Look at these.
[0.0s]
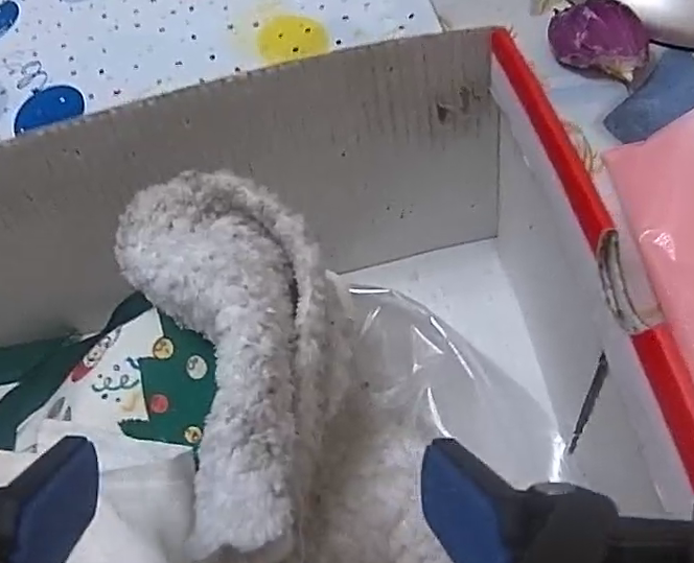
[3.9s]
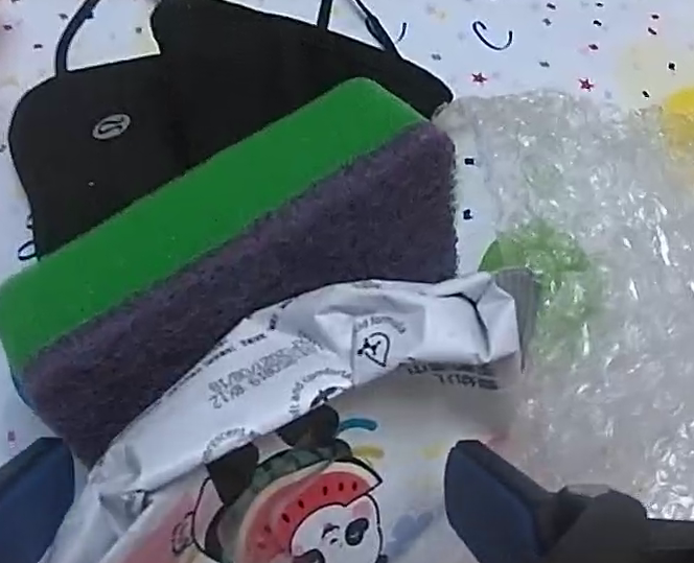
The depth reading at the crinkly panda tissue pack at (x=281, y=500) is 171 mm.
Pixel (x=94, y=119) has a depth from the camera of 251 mm.
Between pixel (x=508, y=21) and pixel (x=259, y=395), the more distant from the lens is pixel (x=508, y=21).
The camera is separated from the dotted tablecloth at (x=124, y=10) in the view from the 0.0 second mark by 464 mm.
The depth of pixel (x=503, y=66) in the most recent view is 283 mm.
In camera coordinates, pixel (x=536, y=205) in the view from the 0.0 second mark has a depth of 239 mm.
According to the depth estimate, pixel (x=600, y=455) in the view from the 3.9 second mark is 185 mm from the camera.
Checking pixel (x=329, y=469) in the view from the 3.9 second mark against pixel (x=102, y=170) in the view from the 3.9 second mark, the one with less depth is pixel (x=329, y=469) in the view from the 3.9 second mark.
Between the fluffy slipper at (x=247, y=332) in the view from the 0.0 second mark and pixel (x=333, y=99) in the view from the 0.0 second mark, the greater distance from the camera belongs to pixel (x=333, y=99) in the view from the 0.0 second mark.
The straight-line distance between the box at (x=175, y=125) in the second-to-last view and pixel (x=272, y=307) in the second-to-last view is 84 mm.
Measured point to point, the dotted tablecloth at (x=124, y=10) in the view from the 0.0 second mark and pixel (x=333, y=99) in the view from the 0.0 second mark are 276 mm apart.
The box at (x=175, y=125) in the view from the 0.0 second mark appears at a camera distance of 248 mm.
